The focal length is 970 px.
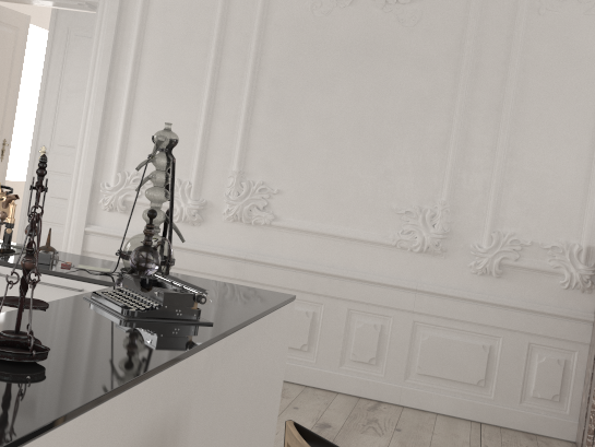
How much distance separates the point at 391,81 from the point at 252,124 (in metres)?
0.99

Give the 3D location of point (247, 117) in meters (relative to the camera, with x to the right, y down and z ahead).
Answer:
(-0.35, -0.73, 6.62)

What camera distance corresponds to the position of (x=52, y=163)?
753cm

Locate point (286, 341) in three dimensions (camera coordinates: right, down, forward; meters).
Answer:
(-0.05, 0.50, 4.20)

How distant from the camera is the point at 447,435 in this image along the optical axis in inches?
233

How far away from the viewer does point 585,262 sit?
6232 mm

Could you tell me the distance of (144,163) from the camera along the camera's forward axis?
12.7ft

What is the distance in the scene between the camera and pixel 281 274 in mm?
6603

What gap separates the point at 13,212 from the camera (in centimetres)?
414

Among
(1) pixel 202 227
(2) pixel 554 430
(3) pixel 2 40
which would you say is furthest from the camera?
(3) pixel 2 40

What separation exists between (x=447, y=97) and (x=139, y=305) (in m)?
3.68

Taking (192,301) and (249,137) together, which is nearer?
(192,301)

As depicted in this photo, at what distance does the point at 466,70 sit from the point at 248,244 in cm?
187

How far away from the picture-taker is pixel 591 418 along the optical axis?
5.86 metres

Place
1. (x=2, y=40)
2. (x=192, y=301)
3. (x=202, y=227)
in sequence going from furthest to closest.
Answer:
(x=2, y=40) → (x=202, y=227) → (x=192, y=301)

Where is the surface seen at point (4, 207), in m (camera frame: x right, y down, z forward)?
(-1.32, -0.07, 4.30)

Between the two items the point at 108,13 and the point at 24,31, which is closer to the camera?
the point at 108,13

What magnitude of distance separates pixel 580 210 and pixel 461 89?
1071 mm

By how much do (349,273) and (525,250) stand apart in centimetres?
114

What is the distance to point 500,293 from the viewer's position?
20.9ft

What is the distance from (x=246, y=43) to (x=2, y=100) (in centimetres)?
257

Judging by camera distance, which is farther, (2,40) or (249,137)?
(2,40)

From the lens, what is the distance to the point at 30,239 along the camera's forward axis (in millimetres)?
2411
